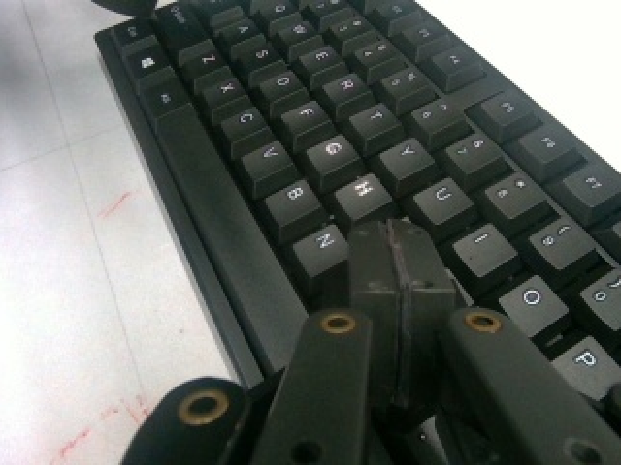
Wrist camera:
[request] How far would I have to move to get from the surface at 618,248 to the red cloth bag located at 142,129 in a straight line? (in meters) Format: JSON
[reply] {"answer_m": null}
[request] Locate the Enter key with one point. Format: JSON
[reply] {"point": null}
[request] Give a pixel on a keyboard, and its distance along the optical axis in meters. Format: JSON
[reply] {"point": [344, 146], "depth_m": 0.136}
